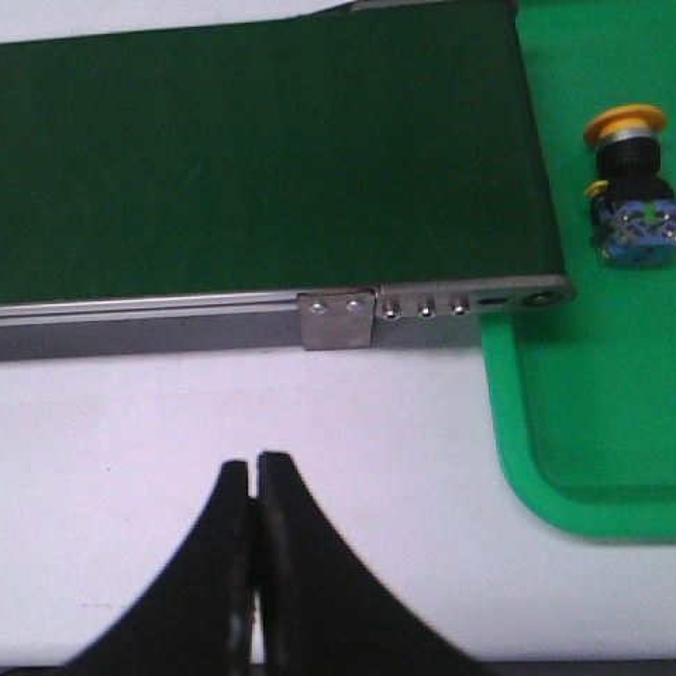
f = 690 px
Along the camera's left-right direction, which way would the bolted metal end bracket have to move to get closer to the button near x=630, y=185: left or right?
right
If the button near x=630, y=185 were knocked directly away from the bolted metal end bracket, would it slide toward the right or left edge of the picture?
right
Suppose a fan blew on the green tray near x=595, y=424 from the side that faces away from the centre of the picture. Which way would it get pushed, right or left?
left
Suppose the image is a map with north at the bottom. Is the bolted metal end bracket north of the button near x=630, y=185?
yes
